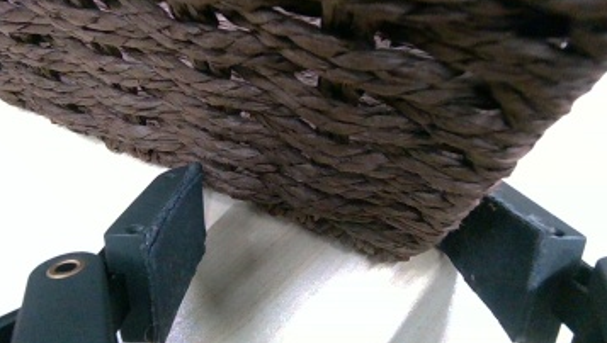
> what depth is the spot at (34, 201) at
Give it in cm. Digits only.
11.3
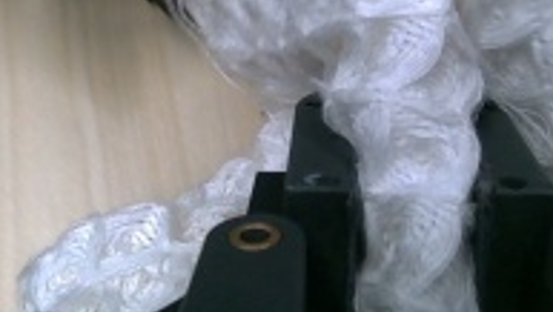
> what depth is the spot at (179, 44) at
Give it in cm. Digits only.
19.6
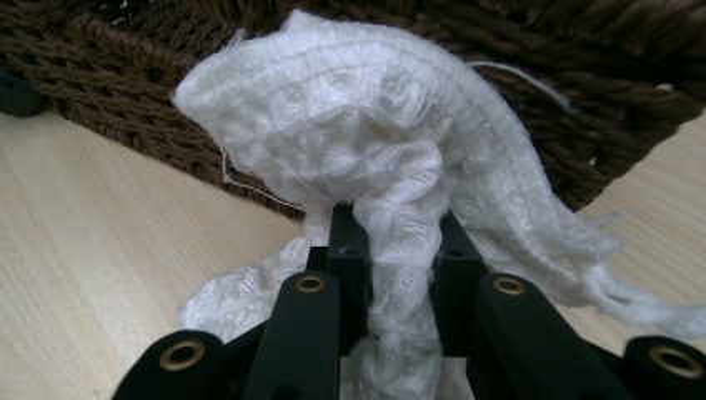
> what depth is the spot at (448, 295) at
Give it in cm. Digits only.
7.5
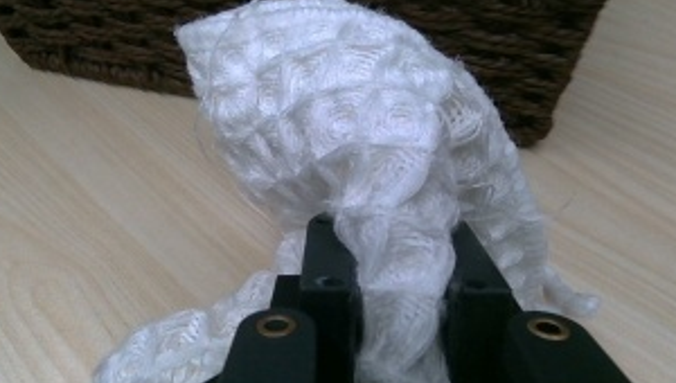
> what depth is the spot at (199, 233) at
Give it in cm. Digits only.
18.9
